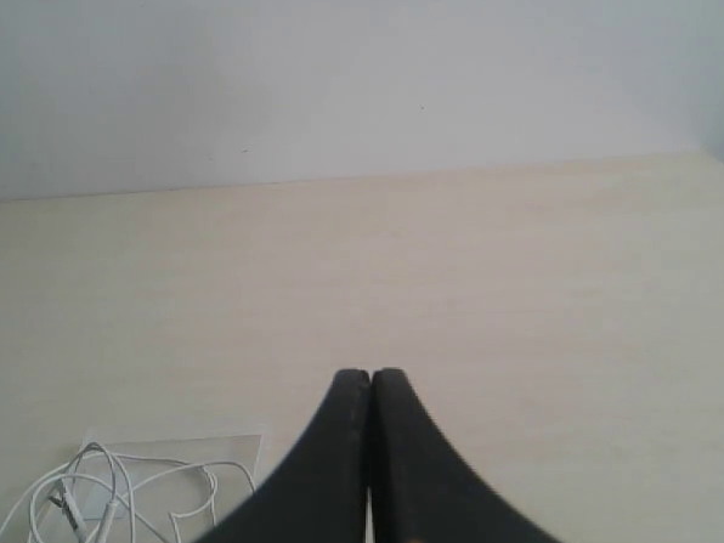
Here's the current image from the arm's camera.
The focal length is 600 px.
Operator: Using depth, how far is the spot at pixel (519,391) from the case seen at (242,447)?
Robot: About 17.6 cm
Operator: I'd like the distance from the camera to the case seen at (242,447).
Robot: About 36.6 cm
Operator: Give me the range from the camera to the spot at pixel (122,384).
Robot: About 42.3 cm
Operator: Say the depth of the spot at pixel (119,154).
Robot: About 69.4 cm
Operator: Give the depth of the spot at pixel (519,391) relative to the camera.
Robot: About 38.8 cm
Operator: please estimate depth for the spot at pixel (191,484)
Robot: About 34.5 cm
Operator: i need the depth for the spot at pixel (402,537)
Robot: About 6.6 cm
